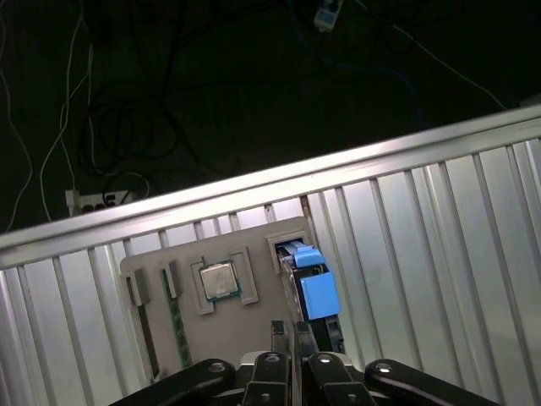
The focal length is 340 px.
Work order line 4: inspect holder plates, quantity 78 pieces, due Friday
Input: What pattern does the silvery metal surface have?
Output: Parallel ridges and grooves
Input: Of the spot at x=427, y=325 and the spot at x=325, y=369, which one is farther from the camera?
Output: The spot at x=427, y=325.
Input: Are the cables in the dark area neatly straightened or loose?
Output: They are loose, with some hanging and some tangled.
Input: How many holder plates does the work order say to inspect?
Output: 78 pieces
Input: From this vantage point, how far off is the point located at x=310, y=292? (Unit: centimetres)
Output: 20.7 cm.
Input: What depth does the camera see the processor chip located at x=218, y=282 at? (Unit: centimetres)
Output: 34.6 cm.
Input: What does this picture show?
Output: A black gripper is over a grey plate holding a square metal-topped chip, a green strip and a black and blue part, on a ribbed metal surface with cables in the dark area beyond.
